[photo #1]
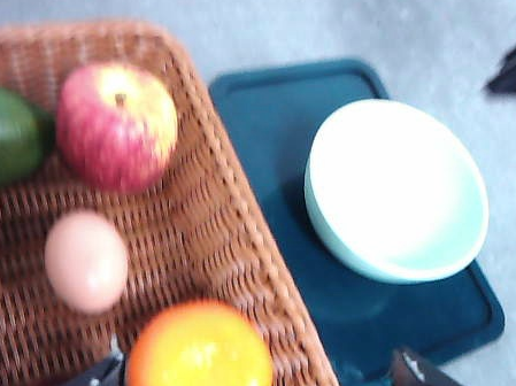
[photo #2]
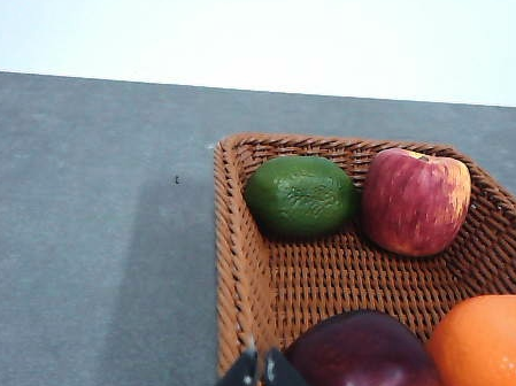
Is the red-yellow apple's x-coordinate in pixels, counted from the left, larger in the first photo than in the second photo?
no
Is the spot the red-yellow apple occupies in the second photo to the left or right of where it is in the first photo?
right
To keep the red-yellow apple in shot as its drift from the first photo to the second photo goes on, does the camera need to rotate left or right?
right
